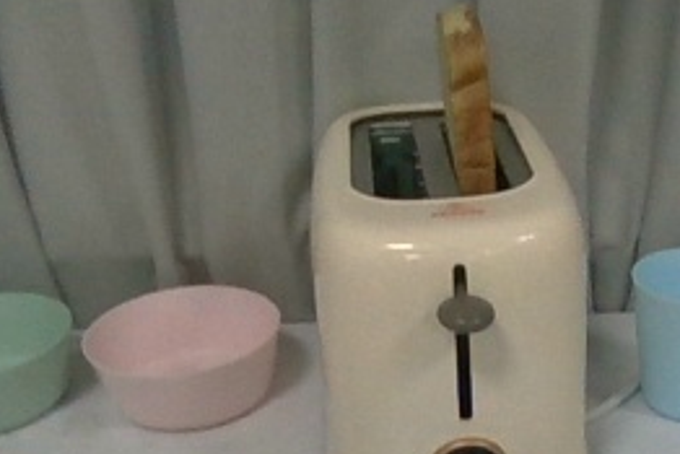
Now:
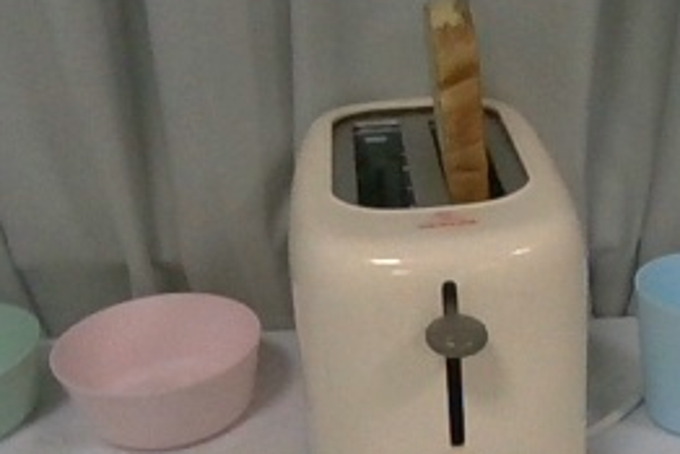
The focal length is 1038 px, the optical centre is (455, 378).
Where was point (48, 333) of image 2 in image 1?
[77, 323]
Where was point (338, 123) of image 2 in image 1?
[355, 124]
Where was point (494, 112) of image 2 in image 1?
[501, 115]
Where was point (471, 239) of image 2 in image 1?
[479, 227]
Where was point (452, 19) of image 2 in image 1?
[463, 26]
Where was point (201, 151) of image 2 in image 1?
[225, 151]
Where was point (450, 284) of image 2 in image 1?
[460, 267]
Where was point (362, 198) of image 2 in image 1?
[377, 191]
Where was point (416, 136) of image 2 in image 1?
[428, 137]
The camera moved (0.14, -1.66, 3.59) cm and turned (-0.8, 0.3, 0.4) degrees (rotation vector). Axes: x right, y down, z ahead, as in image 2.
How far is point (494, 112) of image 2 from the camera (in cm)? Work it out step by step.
In image 1: (501, 115)
Lens distortion: small
Corrected for the turn = (501, 115) rotated by (0.8, -0.3, -0.4) degrees = (494, 99)
Shift in y = 99 - 112 = -13 px
Pixels from centre = 99 - 378 = -279 px
Depth = (focal length * move down - pixels from centre * move ahead) / shift = (1038 * (-1.66) - (-279) * 3.59) / (-13) = (-1723.08 - (-1001.61)) / (-13) = -721.47 / (-13) = 55.5 cm
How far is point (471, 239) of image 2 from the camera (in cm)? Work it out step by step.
In image 1: (479, 227)
Lens distortion: small
Corrected for the turn = (479, 227) rotated by (0.8, -0.3, -0.4) degrees = (473, 212)
Shift in y = 212 - 239 = -27 px
Pixels from centre = 212 - 378 = -166 px
Depth = (focal length * move down - pixels from centre * move ahead) / shift = (1038 * (-1.66) - (-166) * 3.59) / (-27) = (-1723.08 - (-595.94)) / (-27) = -1127.14 / (-27) = 41.7 cm
